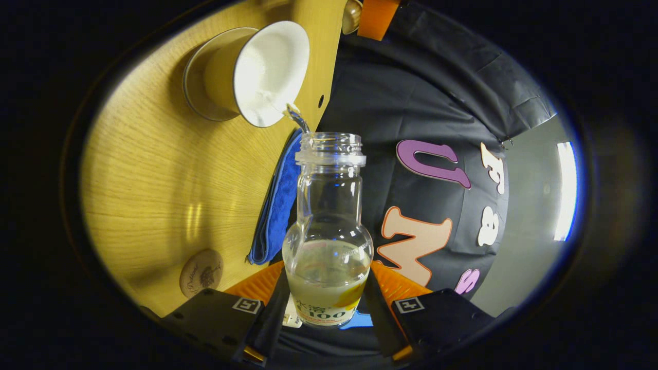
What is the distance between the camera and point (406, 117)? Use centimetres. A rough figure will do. 53
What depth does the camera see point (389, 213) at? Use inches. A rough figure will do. 19
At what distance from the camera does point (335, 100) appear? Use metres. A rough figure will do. 0.56
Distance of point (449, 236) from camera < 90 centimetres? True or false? true
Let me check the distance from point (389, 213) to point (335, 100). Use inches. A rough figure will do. 20
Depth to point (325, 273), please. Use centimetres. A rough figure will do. 9
